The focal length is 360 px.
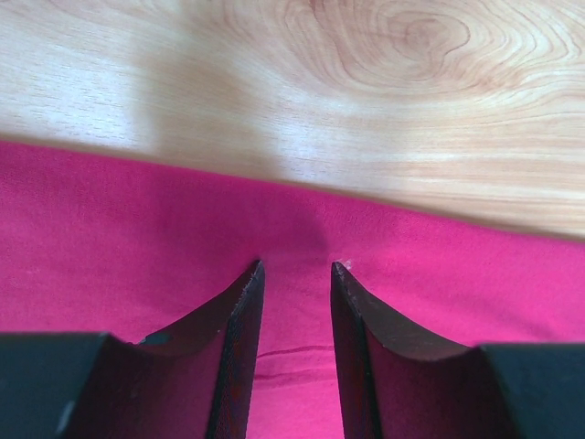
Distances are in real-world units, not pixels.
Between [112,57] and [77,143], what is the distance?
0.029 metres

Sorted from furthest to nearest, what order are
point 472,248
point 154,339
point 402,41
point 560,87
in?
point 472,248
point 560,87
point 402,41
point 154,339

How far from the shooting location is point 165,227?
0.132 meters

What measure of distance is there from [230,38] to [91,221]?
0.077 metres

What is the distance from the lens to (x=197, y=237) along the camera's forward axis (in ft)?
0.451

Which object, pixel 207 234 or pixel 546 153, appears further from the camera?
pixel 546 153

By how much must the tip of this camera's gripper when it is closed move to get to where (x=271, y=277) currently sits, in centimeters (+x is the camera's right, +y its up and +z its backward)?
(-1.1, -0.4, -0.6)

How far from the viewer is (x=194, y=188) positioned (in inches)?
5.05

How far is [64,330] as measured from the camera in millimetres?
140

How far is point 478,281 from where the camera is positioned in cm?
18.8

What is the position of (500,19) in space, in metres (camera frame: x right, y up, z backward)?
(0.075, 0.075, -0.130)

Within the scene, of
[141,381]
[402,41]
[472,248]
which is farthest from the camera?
[472,248]

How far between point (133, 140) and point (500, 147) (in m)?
0.151

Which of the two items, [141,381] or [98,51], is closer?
[141,381]

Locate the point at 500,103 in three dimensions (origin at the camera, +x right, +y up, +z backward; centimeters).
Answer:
(8.4, 5.0, -14.8)

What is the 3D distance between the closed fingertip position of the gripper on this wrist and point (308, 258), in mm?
9

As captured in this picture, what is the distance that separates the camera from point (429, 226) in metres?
0.166

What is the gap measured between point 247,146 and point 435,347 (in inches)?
3.52

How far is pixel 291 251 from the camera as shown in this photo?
0.151 m

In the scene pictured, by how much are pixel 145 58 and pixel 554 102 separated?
166 mm

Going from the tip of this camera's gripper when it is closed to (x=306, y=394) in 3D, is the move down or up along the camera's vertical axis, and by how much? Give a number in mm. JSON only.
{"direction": "down", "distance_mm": 76}

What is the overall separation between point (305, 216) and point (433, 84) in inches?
2.78

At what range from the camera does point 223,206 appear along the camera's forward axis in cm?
13.4

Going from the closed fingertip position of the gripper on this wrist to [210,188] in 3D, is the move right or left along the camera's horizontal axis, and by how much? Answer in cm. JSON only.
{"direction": "left", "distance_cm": 3.1}

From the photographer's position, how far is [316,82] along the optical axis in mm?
123

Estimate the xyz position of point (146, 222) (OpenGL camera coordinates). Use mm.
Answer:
(-55, 0, -129)

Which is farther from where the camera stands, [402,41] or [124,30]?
[402,41]
